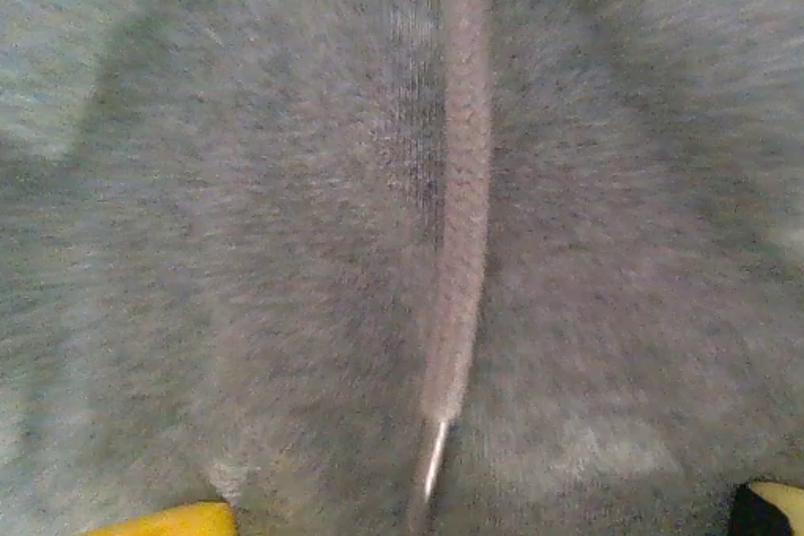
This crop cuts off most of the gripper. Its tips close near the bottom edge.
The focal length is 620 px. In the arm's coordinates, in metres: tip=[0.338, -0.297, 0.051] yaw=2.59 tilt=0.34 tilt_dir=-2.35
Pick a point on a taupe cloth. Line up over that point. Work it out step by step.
Taupe cloth: pixel (607, 224)
Where the gripper would land: (480, 515)
Gap right in the image ≈ 0.018 m
Gap up in the image ≈ 0.043 m
Image right, in the arm's axes = (cos(yaw), sin(yaw)) = (cos(2.59), sin(2.59)) = (-0.852, 0.524)
Image up, in the arm's axes = (-sin(yaw), cos(yaw)) = (-0.524, -0.852)
Move = gap right × image right + gap up × image up = 0.018 × (-0.852, 0.524) + 0.043 × (-0.524, -0.852) = (-0.038, -0.027) m
Target = tip + move = (0.338, -0.297) + (-0.038, -0.027) = (0.300, -0.324) m
Length of the move = √((-0.038)² + (-0.027)²) = 0.047 m
Lined up before moving (within 0.02 m)? 0.047 ≥ 0.02, so no
